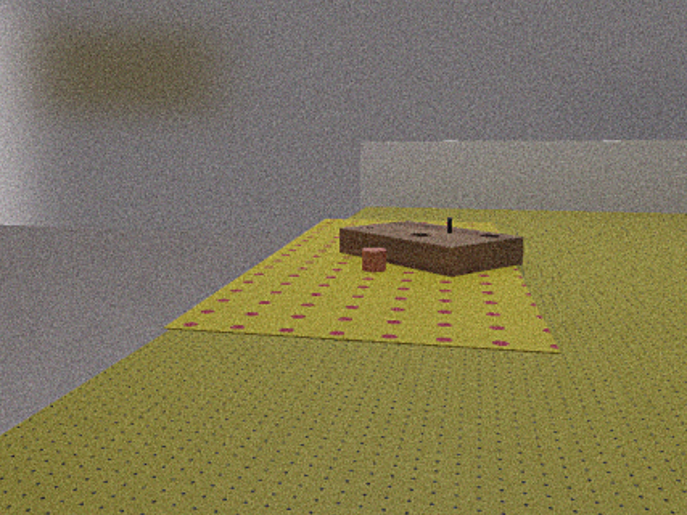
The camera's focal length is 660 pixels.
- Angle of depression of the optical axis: 10 degrees
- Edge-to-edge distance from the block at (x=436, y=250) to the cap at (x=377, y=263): 2.3 centimeters
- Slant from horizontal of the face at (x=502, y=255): 90 degrees
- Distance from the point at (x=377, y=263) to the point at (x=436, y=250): 5.9 centimeters
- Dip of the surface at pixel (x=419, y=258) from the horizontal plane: 90 degrees
